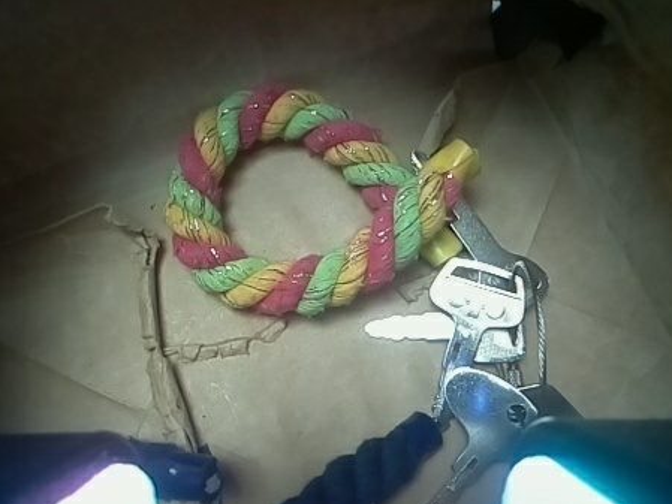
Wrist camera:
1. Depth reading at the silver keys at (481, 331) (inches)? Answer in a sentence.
Along the camera's viewing axis, the silver keys at (481, 331) is 6.2 inches out.
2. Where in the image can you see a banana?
I don't see a banana.
